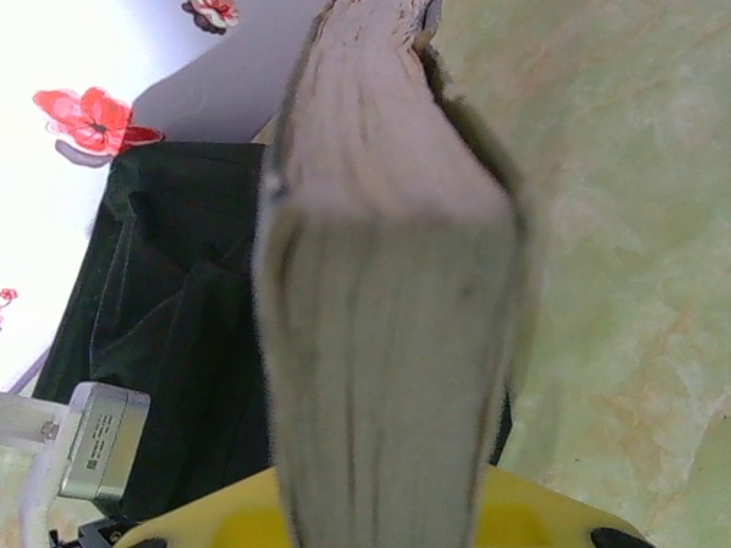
Which of the backpack at (175, 323) and pixel (94, 257) is at the front, depth-wise?
Answer:
That's the backpack at (175, 323).
Find the depth of pixel (212, 25).
Answer:
Around 47.6 cm.
Hey, which is nearer the camera, pixel (206, 91) or pixel (426, 447)?
Answer:
Pretty sure it's pixel (426, 447).
Pixel (351, 237) or pixel (124, 255): which one is farther away from the camera?
Answer:
The farther one is pixel (124, 255).
Give the depth of pixel (167, 247) relative to the camera.
Answer:
About 41.9 cm from the camera.
how far the backpack at (175, 323) from pixel (94, 257)
Answer:
Around 19.7 cm.
